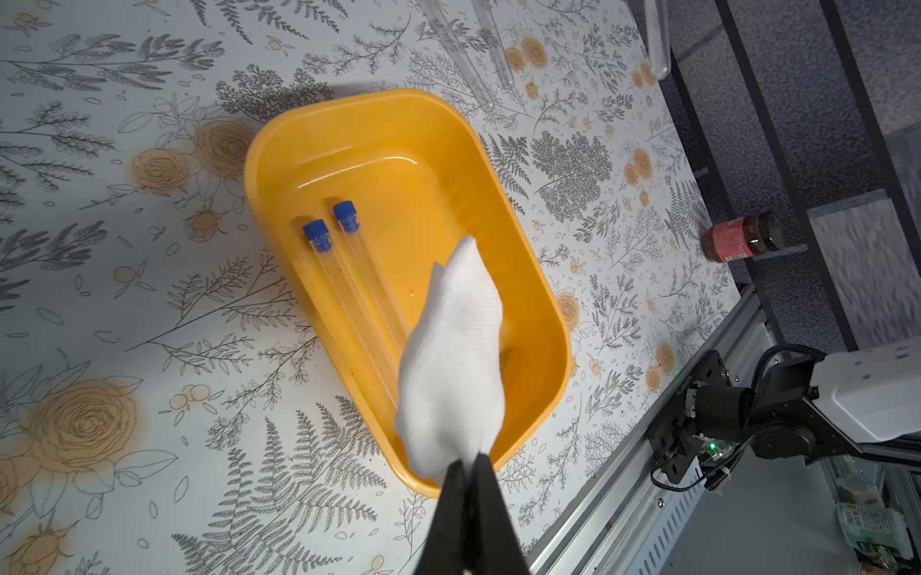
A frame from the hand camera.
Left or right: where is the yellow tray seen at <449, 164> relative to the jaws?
Left
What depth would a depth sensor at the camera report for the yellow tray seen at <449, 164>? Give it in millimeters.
~276 millimeters
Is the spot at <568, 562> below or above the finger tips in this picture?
Below
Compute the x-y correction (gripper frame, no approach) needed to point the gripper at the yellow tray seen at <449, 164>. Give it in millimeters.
Left 13 millimeters; up 50 millimeters
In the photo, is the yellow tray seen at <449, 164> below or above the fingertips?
Above
